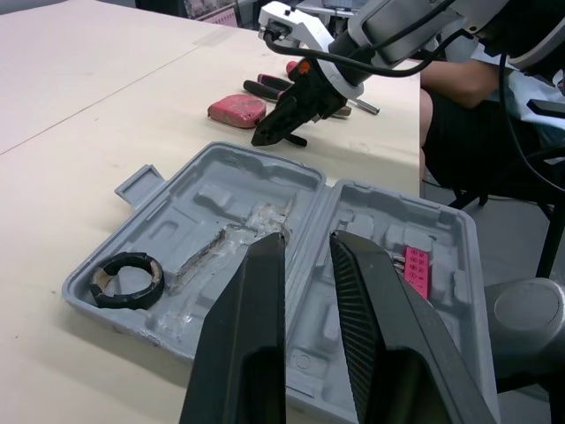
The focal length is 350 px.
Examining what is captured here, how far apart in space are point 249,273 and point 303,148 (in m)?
0.33

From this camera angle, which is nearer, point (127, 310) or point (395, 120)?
point (127, 310)

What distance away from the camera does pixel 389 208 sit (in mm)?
303

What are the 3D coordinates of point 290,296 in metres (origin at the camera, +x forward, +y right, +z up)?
(0.214, 0.006, -0.051)

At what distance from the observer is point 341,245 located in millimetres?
85

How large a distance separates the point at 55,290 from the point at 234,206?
13.4 cm

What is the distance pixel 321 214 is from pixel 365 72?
143mm

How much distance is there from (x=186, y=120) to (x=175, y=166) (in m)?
0.10

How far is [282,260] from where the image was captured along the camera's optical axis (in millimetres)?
81

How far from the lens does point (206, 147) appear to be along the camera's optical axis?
0.32 m

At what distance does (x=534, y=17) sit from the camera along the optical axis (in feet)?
0.86

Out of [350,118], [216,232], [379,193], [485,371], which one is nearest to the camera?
[485,371]

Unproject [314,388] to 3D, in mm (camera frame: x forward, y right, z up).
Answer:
(173, 17, -87)

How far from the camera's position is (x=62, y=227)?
26.1 cm

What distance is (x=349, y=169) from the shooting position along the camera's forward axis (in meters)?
0.37

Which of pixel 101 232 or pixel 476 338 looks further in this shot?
pixel 101 232

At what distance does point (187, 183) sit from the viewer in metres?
0.30

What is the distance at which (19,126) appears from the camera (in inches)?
14.31

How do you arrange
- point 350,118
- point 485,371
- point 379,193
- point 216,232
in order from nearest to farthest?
point 485,371 → point 216,232 → point 379,193 → point 350,118

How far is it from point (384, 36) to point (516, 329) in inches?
11.59

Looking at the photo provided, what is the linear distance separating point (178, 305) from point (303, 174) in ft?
0.53

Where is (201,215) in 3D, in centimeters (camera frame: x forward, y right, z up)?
(27.3, -6.2, -0.1)

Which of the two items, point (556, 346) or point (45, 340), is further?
point (556, 346)
